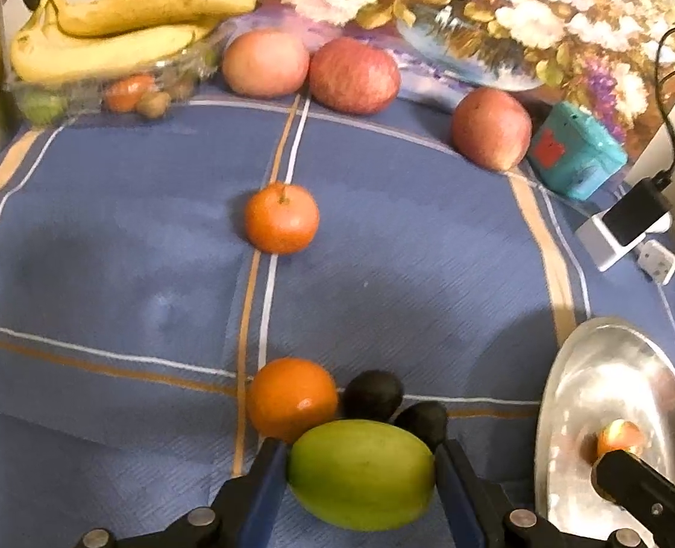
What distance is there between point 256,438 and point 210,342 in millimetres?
49

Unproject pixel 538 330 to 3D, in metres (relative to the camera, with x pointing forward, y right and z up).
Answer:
(0.216, 0.132, -0.032)

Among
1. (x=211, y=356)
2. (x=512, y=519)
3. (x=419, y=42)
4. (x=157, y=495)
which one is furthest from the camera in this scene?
(x=419, y=42)

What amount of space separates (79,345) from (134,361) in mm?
32

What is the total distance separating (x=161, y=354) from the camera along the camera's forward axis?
0.153 meters

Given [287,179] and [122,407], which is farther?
[287,179]

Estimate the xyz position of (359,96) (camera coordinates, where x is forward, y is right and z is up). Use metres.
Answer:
(0.282, 0.016, 0.149)

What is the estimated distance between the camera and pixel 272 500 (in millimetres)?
86

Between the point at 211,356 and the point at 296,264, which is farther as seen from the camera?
the point at 296,264

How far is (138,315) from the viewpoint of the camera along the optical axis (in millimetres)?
160

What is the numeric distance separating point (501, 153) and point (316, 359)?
0.785ft

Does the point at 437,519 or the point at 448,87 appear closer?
the point at 437,519

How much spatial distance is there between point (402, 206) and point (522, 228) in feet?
0.353

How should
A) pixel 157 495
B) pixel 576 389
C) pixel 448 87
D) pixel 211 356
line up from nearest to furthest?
pixel 157 495, pixel 211 356, pixel 576 389, pixel 448 87

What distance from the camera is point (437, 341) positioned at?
0.192 meters

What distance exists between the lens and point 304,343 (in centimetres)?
17.4

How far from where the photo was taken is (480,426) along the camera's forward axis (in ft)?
0.554

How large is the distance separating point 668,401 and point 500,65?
357 mm

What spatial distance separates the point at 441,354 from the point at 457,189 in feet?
0.482

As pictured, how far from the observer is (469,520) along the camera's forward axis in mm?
67

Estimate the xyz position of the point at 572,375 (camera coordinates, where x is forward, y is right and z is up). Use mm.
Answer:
(199, 153, -60)

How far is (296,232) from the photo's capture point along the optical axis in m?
0.185

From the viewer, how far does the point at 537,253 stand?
0.256m
